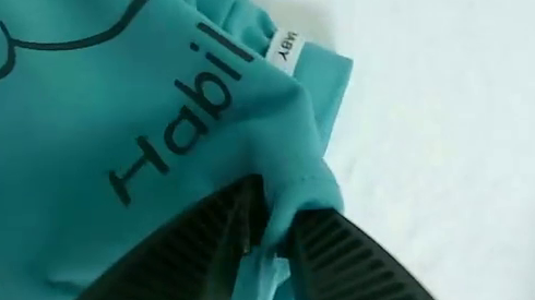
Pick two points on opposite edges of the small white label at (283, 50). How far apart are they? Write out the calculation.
True size: about 1.0 cm
Endpoints: (269, 45), (299, 56)
Size in pixels = sqrt((299 - 269)^2 + (56 - 45)^2) = 32 px
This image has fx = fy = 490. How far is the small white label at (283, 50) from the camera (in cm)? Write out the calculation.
Distance from the camera = focal length * true size / size in pixels = 490 * 1.0 / 32 = 15.3 cm
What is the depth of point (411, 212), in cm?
19.2
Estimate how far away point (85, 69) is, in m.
0.151
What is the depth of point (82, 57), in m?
0.151
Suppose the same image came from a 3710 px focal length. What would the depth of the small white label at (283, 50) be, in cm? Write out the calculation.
Distance from the camera = focal length * true size / size in pixels = 3710 * 1.0 / 32 = 115.9 cm
